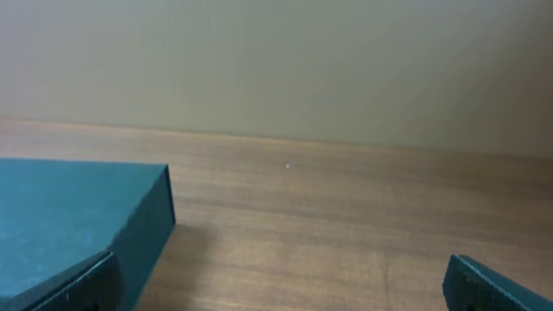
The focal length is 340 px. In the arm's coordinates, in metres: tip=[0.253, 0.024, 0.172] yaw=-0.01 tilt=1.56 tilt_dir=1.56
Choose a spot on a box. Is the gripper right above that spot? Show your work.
Box: pixel (56, 219)
Spot straight below the gripper: below the image
Error right in the image ~ -0.189 m
Error up in the image ~ 0.150 m
Image right, in the arm's axes = (cos(yaw), sin(yaw)) = (cos(-0.01), sin(-0.01)) = (1.000, -0.010)
Image up, in the arm's axes = (-sin(yaw), cos(yaw)) = (0.010, 1.000)
Move = error right * image right + error up * image up = -0.189 * (1.000, -0.010) + 0.150 * (0.010, 1.000) = (-0.188, 0.152) m
Target = tip + move = (0.253, 0.024) + (-0.188, 0.152) = (0.065, 0.176) m
Length of the move = sqrt((-0.188)**2 + 0.152**2) = 0.242 m
Lined up (within 0.02 m)? 0.242 >= 0.02, so no
